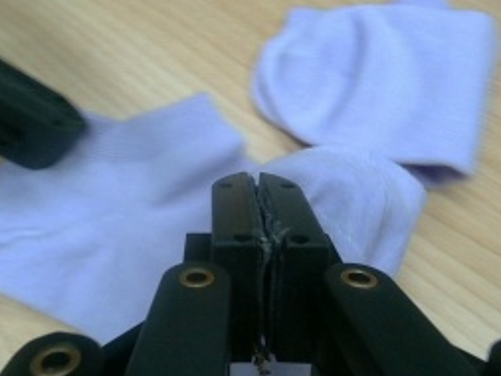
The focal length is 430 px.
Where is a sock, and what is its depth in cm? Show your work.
Location: (375, 72)
Edges: (281, 32), (484, 104)
Size in pixels = √((484 − 281)² + (104 − 32)²) = 215 px
Physical size ≈ 8.6 cm
Depth = focal length × physical size ÷ size in pixels = 430 × 8.6 ÷ 215 = 17.2 cm
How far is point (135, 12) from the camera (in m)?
0.202
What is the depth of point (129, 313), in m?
0.121
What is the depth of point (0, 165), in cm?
15.3
